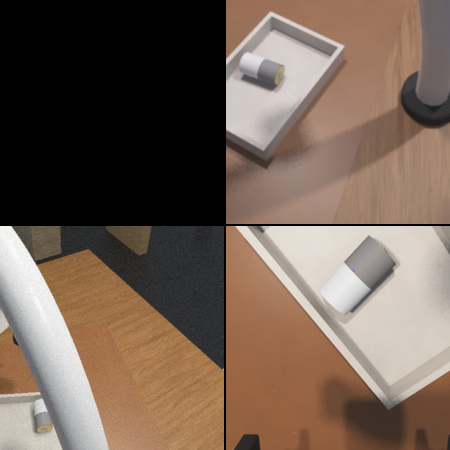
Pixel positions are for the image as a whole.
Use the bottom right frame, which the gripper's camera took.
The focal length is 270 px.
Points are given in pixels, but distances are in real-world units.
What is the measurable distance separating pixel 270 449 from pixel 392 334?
0.20 m

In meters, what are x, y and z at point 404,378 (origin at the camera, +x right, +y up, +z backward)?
(0.067, -0.041, -0.264)

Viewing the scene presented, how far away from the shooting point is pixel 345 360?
27.2cm

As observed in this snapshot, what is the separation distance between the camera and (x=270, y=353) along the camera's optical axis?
0.907ft

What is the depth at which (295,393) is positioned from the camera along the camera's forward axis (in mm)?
287

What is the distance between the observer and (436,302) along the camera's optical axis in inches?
9.60

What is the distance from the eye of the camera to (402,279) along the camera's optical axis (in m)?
0.24

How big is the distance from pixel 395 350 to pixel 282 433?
15.9 centimetres

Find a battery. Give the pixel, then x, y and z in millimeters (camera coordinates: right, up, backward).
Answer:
(357, 275), at (15, 49, -211)

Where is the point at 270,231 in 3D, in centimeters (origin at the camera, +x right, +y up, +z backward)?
(-6.0, 9.4, -23.9)

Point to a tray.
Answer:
(408, 305)

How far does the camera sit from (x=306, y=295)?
234mm

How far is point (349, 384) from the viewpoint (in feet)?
0.92

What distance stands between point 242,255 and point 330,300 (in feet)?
0.32

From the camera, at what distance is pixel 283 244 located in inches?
9.49
